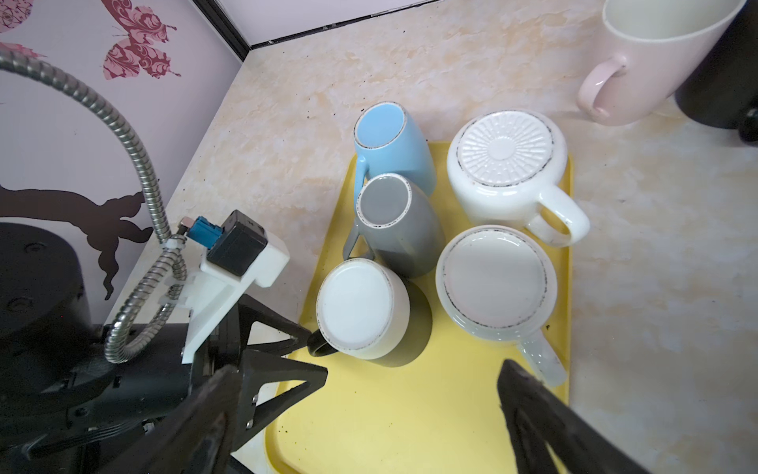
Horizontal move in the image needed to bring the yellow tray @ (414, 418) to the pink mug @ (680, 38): right.
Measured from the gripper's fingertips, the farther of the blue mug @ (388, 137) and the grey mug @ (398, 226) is the blue mug.
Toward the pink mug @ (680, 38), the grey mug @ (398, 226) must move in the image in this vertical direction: up.
